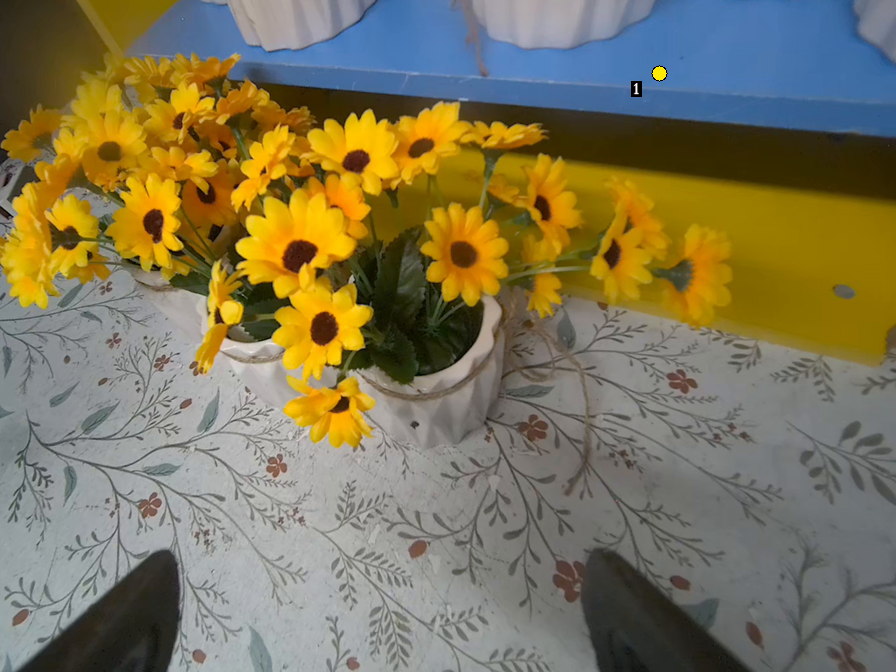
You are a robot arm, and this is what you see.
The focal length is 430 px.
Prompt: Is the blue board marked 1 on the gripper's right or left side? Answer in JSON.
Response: {"estimate": "right"}

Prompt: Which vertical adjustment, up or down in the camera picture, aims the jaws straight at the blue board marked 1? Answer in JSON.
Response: {"estimate": "up"}

